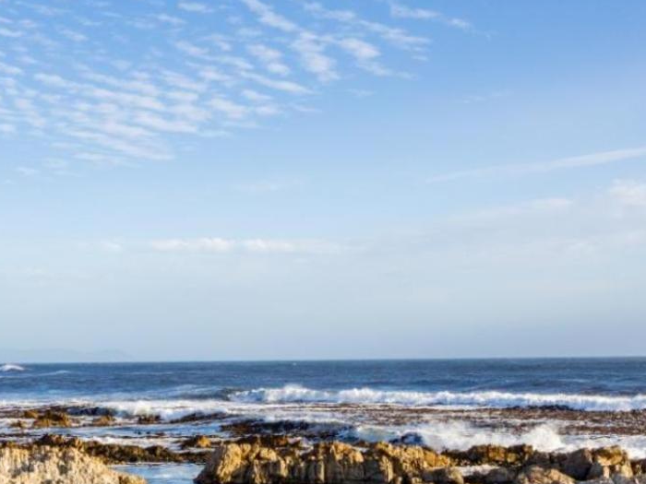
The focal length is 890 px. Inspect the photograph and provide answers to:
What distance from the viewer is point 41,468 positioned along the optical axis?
114ft

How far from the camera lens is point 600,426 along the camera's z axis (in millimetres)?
62810

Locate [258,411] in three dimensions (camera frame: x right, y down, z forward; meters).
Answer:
(-5.59, 14.81, 75.47)

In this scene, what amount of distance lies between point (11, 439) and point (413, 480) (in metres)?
28.8

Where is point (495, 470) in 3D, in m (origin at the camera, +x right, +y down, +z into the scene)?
(7.64, 10.33, 39.61)

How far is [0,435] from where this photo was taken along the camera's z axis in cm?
5839

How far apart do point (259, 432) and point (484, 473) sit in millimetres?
23093

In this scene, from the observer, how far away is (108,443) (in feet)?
178

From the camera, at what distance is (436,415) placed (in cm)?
7212

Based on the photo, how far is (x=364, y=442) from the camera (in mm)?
56422

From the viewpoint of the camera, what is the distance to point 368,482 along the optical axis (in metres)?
42.1

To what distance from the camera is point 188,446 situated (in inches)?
2133

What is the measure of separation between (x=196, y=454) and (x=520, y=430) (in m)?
22.0

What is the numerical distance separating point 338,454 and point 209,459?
666 centimetres

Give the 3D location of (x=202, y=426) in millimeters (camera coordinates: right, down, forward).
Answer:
(-9285, 14292, 66646)

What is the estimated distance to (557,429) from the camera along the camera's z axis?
202ft
